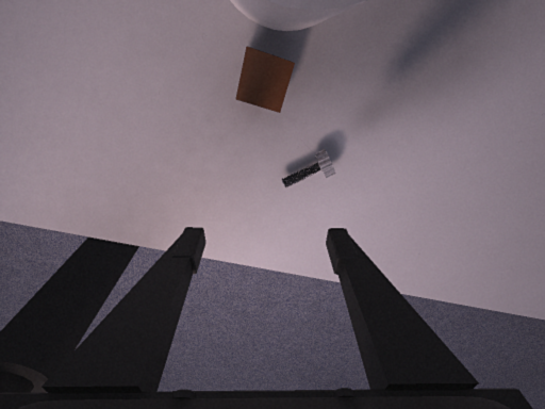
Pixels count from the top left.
Pixel (510, 199) is it farther from camera than the bolt at (320, 166)? (Y/N) -> Y
Pixel (333, 108) is it farther from camera than the block at (264, 79)? (Y/N) -> Y
Pixel (224, 37) is it farther from camera than pixel (308, 137)? (Y/N) -> N
If I'm looking through this camera, how far away is pixel (18, 18)? -> 13.3 cm
What depth would a depth sensor at the camera report for pixel (432, 76)? -> 15.4 cm
Depth to pixel (244, 117), please. -> 16.4 cm
How far would I have to move to get from the block at (264, 79) to the bolt at (320, 166) in a straight line? -> 6.5 cm
dist pixel (308, 137) to pixel (432, 76)? -> 8.4 cm
